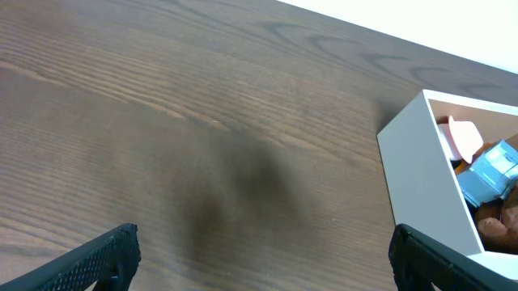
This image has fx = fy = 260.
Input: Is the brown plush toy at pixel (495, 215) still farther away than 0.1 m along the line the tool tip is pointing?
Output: Yes
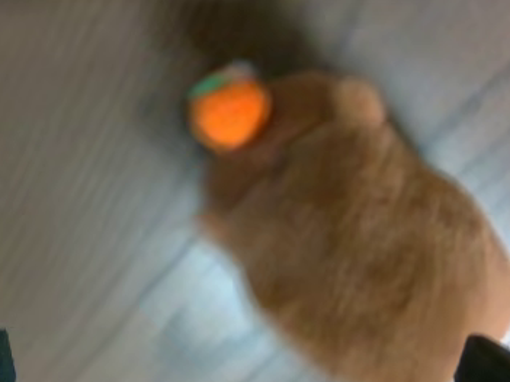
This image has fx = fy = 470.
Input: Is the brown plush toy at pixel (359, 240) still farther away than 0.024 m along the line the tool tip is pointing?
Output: Yes
